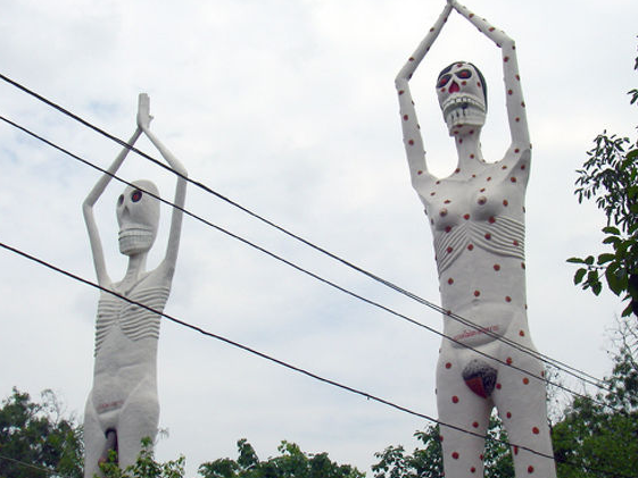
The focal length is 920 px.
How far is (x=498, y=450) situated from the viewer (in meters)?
17.2

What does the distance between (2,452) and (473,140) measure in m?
22.3

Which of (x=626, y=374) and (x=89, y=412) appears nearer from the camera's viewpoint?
(x=89, y=412)

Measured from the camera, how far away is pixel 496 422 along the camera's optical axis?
18.2 meters

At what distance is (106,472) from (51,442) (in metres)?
15.2

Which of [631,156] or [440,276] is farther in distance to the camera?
[440,276]

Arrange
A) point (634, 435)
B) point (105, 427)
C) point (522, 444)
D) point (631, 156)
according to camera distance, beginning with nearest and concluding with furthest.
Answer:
point (631, 156) < point (522, 444) < point (105, 427) < point (634, 435)

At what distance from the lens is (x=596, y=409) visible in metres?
19.6

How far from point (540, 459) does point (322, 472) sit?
381 inches

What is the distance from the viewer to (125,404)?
41.8 ft

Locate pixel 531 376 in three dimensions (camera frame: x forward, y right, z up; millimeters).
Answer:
(9376, 2172, -1405)

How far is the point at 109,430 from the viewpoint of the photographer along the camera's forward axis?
12.9 m

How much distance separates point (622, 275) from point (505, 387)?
4.19m

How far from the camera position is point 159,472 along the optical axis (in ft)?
37.1

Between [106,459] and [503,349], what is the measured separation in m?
6.27

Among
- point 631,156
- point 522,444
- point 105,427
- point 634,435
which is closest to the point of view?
point 631,156

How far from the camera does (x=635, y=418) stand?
14.5 m

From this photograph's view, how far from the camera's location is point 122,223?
14359 mm

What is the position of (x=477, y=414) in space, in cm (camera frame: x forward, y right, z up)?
(953, 164, -183)

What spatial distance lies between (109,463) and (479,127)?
251 inches

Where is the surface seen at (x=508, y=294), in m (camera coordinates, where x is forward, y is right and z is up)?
(9.81, 2.03, -0.60)

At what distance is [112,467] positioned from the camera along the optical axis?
11637 mm

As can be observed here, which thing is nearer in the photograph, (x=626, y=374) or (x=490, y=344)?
(x=490, y=344)
